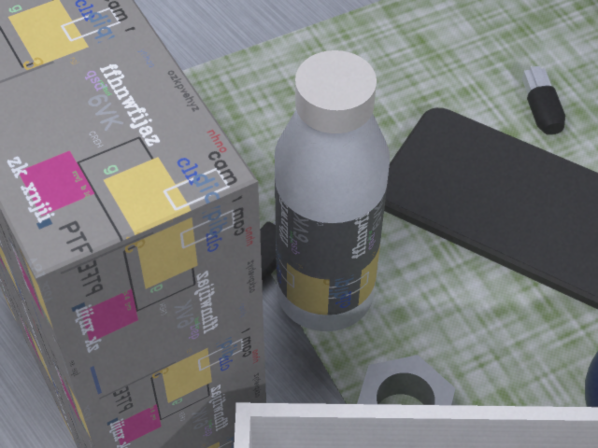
Measured from the camera, the farther of the plug at (544, 101) and the surface at (18, 180) is the plug at (544, 101).
The direct distance between the surface at (514, 101) and the plug at (544, 101) works out to 0.8 inches.
The camera sees the bottle at (330, 194) at a depth of 17.0 inches.
The surface at (150, 11) appears at a camera distance of 25.1 inches.
The bottle at (330, 194) and the surface at (123, 285) are 5.9 inches apart.
For the surface at (0, 244) versus the surface at (514, 101), the deeper object is the surface at (514, 101).
In camera coordinates, the surface at (394, 382) has a depth of 19.1 inches.
